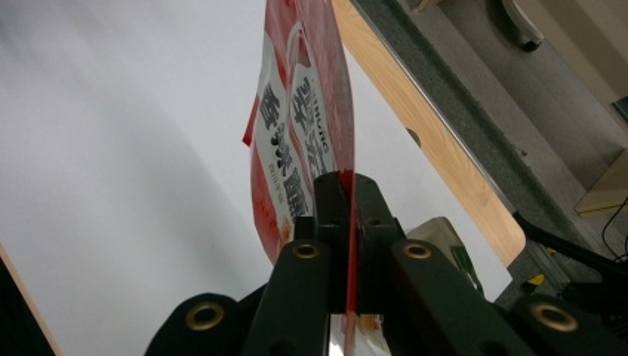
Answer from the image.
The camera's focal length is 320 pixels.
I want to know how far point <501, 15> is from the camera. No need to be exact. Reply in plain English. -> Looks like 1628 mm.
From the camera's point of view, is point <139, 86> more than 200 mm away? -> yes
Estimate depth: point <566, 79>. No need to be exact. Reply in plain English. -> It's roughly 1615 mm from the lens.
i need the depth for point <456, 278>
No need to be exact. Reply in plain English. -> Roughly 62 mm.
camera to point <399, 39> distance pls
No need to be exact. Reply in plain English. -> 1393 mm.
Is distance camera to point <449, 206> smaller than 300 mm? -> no
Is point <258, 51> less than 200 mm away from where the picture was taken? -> no
